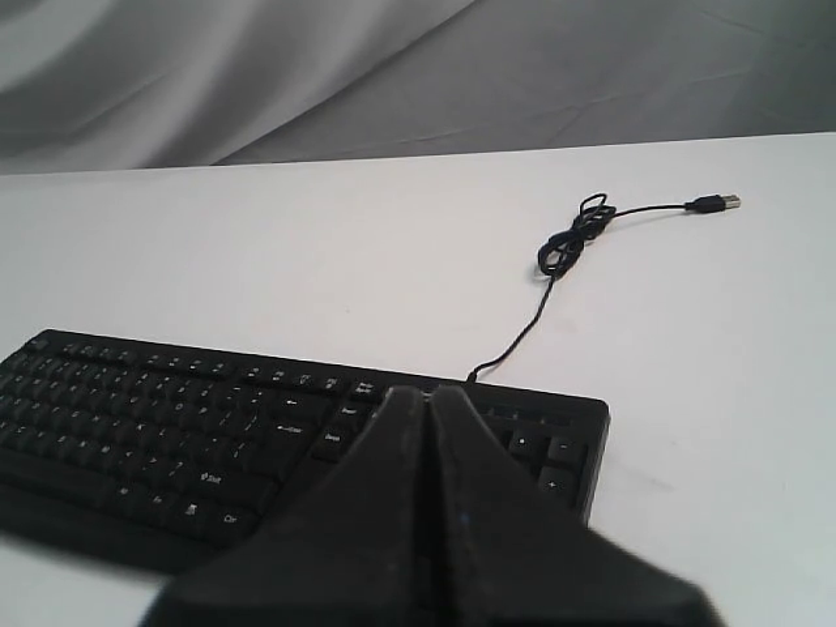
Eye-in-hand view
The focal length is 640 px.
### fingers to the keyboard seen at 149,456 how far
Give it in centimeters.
29.3

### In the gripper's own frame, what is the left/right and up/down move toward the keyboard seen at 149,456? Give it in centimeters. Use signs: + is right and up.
-14.9, -14.3

